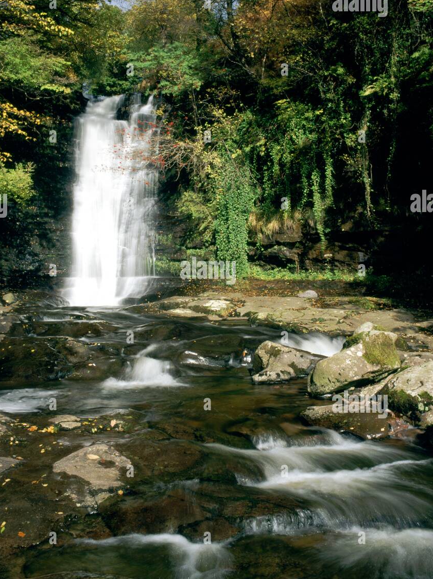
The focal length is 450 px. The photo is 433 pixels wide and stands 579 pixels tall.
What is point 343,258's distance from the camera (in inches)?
581

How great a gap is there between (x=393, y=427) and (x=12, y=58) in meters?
16.5

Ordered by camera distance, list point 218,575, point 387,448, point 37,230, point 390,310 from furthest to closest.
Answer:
point 37,230 > point 390,310 > point 387,448 > point 218,575

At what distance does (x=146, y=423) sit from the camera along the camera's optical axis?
6509 millimetres

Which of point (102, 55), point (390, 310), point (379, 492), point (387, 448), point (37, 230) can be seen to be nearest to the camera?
point (379, 492)

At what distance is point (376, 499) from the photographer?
5.11 metres

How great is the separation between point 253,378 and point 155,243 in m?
10.9

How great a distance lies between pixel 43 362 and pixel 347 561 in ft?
22.7

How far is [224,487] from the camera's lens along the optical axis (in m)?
4.95

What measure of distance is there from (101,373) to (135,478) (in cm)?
425

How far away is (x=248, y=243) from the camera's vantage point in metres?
16.8

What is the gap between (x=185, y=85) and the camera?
18.1 meters

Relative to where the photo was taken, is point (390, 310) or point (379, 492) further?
point (390, 310)

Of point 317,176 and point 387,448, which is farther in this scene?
point 317,176

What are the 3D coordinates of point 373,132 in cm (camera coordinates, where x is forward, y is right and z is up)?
(1368, 472, 472)

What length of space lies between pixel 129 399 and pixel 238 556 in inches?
164

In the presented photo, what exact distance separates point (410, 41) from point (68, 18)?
15.2 m

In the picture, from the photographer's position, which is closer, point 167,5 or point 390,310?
point 390,310

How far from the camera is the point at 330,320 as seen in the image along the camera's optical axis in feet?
37.6

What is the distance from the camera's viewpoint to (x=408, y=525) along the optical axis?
4706 millimetres

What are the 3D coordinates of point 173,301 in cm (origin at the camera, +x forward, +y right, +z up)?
(1407, -136, -39)

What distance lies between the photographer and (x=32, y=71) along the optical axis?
16.0 metres

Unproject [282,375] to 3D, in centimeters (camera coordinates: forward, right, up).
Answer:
(866, 127, -166)
